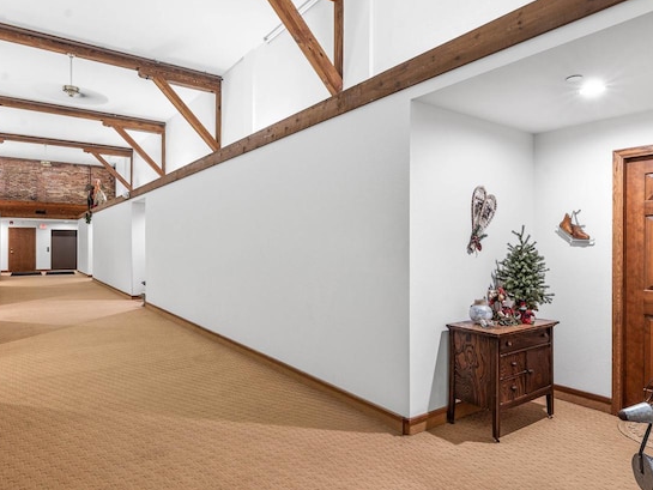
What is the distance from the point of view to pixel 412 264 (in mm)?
3035

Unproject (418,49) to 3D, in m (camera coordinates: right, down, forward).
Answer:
(0.72, -1.52, 3.29)

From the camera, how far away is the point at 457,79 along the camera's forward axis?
2649 millimetres

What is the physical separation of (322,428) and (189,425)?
1.00 m

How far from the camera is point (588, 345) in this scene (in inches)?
137

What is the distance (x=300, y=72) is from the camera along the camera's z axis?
4.76 m

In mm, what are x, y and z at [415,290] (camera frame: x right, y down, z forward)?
(639, 326, 3045)

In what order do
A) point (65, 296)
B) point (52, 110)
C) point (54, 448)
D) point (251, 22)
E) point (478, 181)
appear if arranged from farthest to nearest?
point (65, 296) → point (52, 110) → point (251, 22) → point (478, 181) → point (54, 448)

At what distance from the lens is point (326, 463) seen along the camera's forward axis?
2.65 meters

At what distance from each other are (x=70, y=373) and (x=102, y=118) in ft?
19.3

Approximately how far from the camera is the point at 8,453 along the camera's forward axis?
2832mm

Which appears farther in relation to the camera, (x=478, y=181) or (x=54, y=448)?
(x=478, y=181)

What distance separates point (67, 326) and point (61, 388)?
3476 mm

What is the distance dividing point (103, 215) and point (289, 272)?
37.9 feet

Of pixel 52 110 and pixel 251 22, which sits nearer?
pixel 251 22

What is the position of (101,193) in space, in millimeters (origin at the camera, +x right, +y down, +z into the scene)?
(-7085, -1629, 13875)

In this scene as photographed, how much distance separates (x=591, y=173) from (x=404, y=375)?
7.52 ft

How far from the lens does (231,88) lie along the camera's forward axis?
6357 millimetres

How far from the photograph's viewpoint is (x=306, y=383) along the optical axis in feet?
13.4

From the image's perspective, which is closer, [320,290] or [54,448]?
[54,448]

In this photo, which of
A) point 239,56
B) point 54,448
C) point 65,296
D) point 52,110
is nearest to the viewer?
point 54,448

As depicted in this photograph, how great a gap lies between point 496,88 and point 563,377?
255 centimetres

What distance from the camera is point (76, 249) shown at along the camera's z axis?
20.7m
